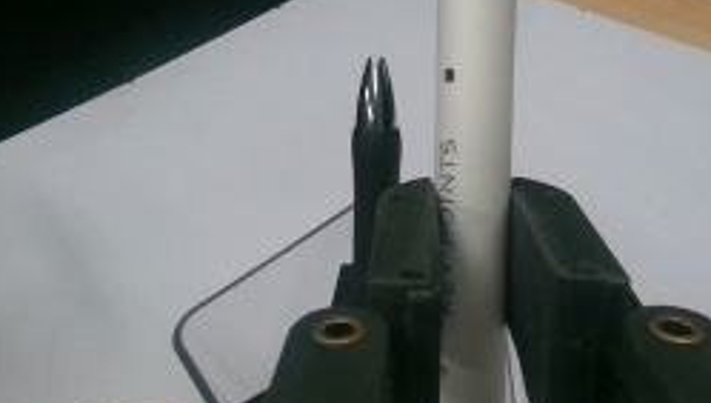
the white pen at pixel <472, 61> z-depth: 80 millimetres.
the spot at pixel <329, 172> z-depth: 329 millimetres.
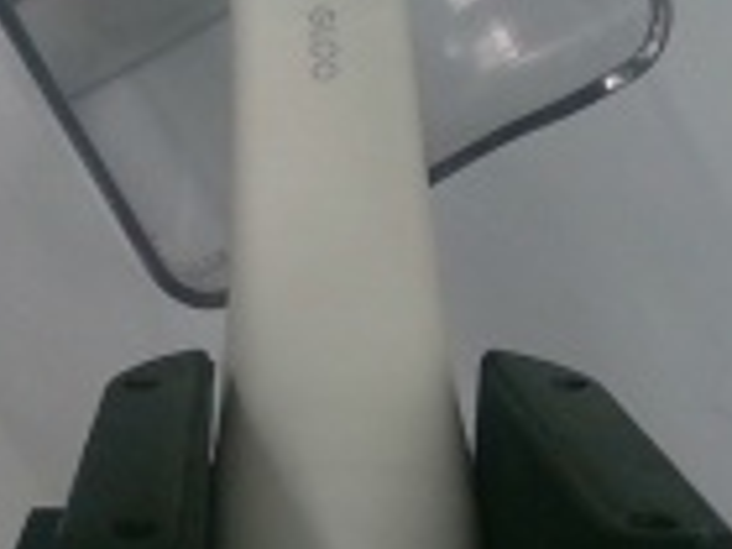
the spot at pixel <619, 196> z-depth: 233 millimetres.
the spot at pixel <107, 352> z-depth: 213 millimetres.
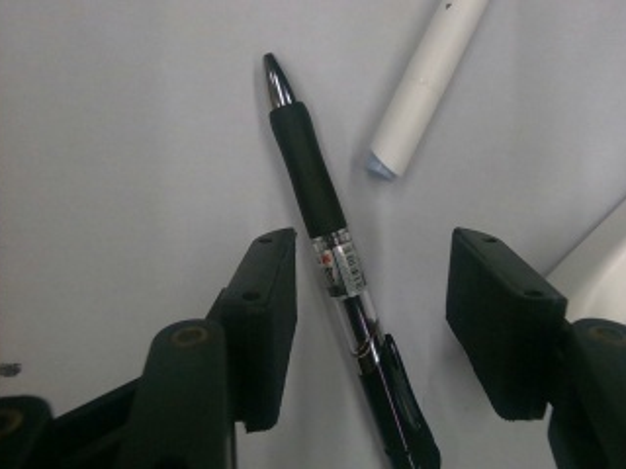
the spot at pixel <468, 303> z-depth: 88 millimetres.
the black pen at pixel <335, 255> z-depth: 123 millimetres.
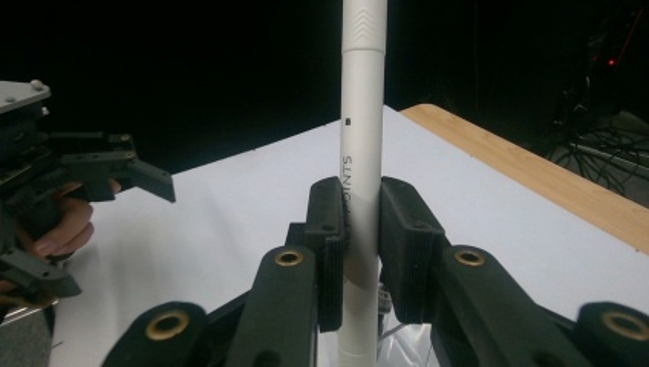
the white pen at pixel <363, 153> z-depth: 82 millimetres.
the spot at pixel <115, 152> z-depth: 261 millimetres.
